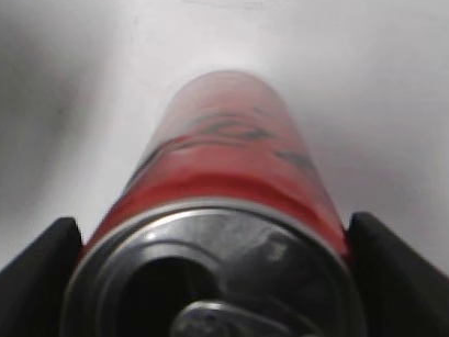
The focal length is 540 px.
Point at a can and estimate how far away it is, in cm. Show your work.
Pixel: (212, 311)
Opposite edges: (83, 251), (347, 251)
Size in pixels = 347 - 83 = 264 px
Actual size ≈ 4.5 cm
Depth = focal length × actual size / size in pixels = 540 × 4.5 / 264 = 9.2 cm
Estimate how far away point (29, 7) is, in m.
0.218
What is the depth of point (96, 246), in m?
0.091
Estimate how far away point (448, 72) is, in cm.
22.1
